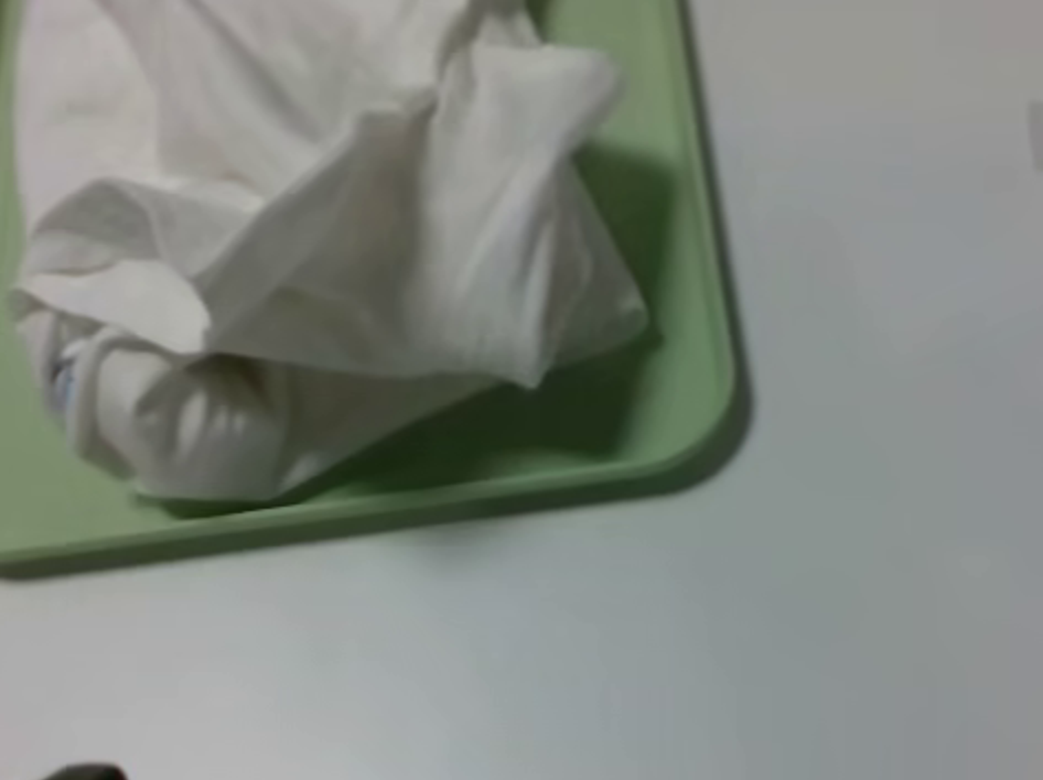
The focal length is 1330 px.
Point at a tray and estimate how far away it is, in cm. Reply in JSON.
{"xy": [689, 313], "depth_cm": 42.4}
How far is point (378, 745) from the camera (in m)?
0.387
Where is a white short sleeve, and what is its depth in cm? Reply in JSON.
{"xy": [323, 223], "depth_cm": 32.2}
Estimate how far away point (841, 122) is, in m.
0.443
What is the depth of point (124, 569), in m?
0.417
